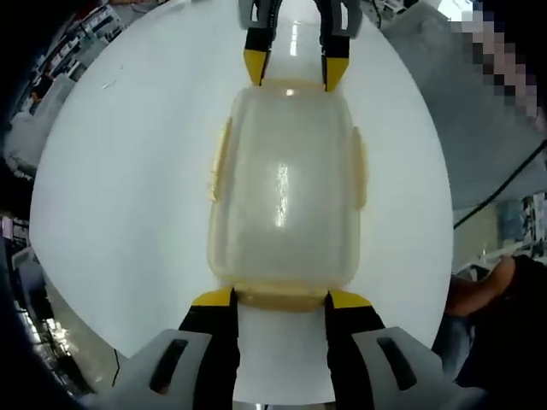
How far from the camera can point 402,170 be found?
0.491 feet

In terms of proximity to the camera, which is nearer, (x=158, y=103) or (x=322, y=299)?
(x=322, y=299)

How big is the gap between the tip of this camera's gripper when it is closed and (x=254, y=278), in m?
0.017

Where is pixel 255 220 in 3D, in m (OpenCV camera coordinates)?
(-0.017, 0.011, 0.130)

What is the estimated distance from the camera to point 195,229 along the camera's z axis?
140 millimetres

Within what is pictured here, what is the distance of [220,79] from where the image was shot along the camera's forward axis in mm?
170

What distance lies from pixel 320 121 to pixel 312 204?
0.075 metres

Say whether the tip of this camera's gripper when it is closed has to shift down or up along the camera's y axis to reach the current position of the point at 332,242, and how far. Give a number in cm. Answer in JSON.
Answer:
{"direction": "up", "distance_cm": 2.3}

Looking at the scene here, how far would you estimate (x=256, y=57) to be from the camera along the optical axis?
11.7cm

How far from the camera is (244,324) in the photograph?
0.125m

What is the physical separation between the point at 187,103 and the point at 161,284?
191 mm

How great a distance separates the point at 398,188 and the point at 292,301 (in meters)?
0.138

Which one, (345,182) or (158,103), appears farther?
(158,103)

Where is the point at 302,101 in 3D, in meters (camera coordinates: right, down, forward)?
(0.023, -0.100, 0.154)

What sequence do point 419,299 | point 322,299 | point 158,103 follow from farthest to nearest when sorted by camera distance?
point 158,103
point 419,299
point 322,299

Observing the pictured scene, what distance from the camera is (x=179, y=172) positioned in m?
0.149

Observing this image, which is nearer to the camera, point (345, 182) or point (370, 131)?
point (345, 182)

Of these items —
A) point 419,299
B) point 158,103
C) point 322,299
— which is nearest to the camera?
point 322,299

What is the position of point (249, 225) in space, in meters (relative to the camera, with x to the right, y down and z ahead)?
(-0.021, 0.015, 0.129)

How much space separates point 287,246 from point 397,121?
184mm

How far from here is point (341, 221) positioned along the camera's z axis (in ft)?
0.428

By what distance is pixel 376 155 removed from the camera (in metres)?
0.152

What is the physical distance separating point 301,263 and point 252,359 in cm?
10.5

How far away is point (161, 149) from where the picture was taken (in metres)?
0.153

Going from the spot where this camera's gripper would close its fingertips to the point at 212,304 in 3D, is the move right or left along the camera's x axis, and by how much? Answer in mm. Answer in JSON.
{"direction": "left", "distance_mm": 33}

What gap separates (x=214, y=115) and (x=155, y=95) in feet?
0.397

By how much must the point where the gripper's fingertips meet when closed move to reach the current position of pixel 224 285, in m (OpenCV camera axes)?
(-0.041, 0.014, 0.007)
